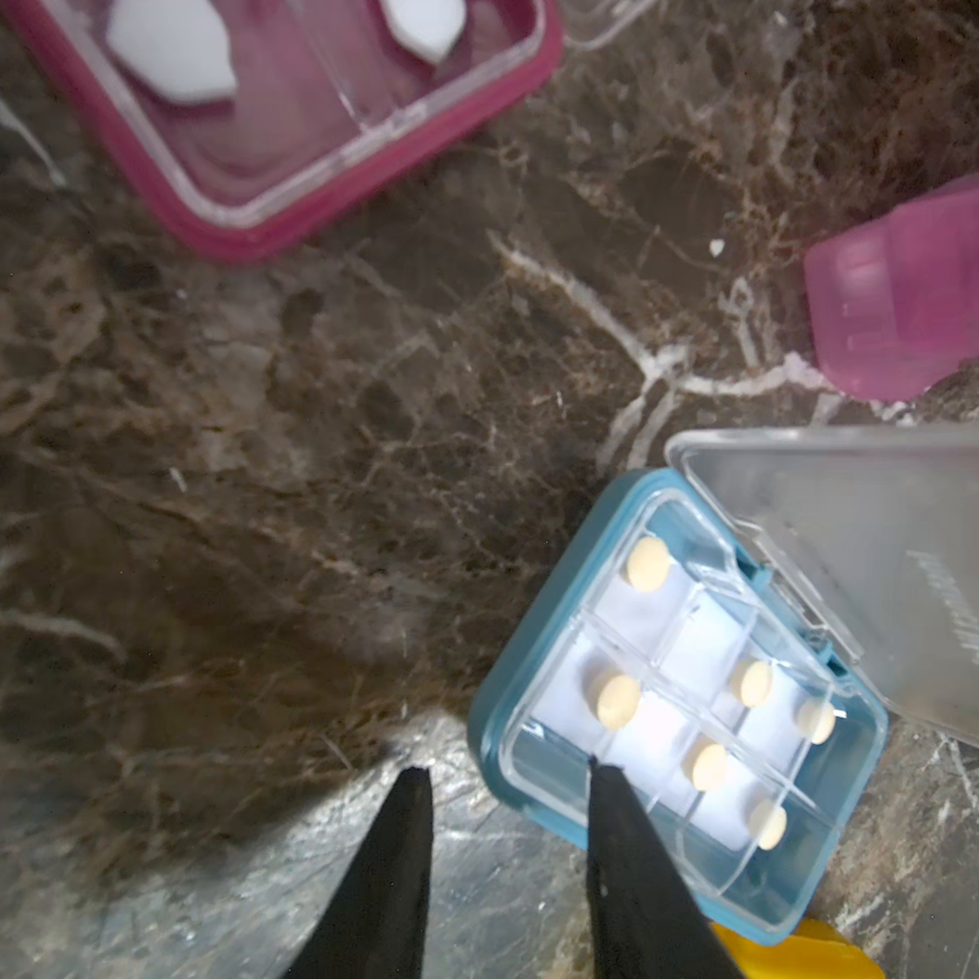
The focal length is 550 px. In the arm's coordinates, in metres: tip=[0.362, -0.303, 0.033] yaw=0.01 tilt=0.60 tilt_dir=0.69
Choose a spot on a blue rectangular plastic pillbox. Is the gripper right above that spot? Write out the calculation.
Blue rectangular plastic pillbox: pixel (671, 710)
Going straight down, the gripper lands at: (505, 798)
Gap right in the image ≈ 0.051 m
Gap up in the image ≈ -0.003 m
Image right, in the arm's axes = (cos(yaw), sin(yaw)) = (cos(0.01), sin(0.01)) = (1.000, 0.010)
Image up, in the arm's axes = (-sin(yaw), cos(yaw)) = (-0.010, 1.000)
Move = gap right × image right + gap up × image up = 0.051 × (1.000, 0.010) + (-0.003) × (-0.010, 1.000) = (0.051, -0.002) m
New position = tip + move = (0.362, -0.303) + (0.051, -0.002) = (0.413, -0.305) m
Distance to move = √(0.051² + (-0.002)²) = 0.051 m
Lined up (within 0.02 m)? 0.051 ≥ 0.02, so no
